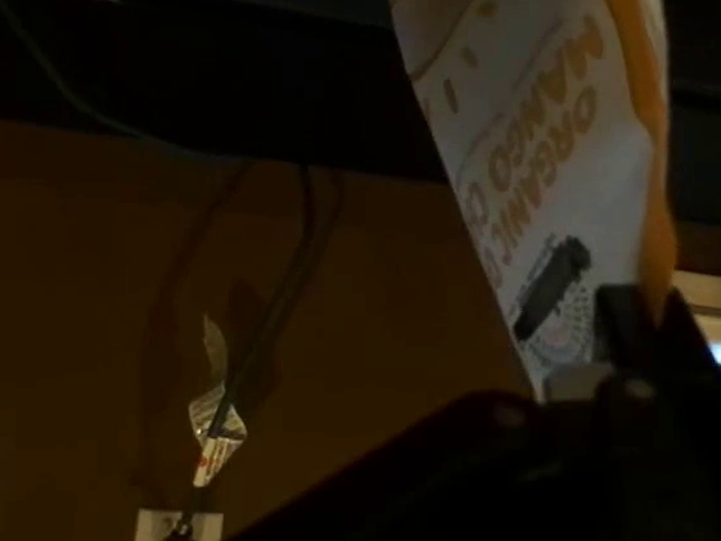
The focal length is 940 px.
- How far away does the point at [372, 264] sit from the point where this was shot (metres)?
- 0.975m
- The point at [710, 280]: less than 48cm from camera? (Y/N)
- N
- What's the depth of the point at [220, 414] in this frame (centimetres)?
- 80.9cm
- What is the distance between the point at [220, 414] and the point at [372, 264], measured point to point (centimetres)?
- 24.5cm
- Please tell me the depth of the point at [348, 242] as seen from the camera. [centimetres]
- 98.0cm
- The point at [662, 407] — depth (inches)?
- 4.8in
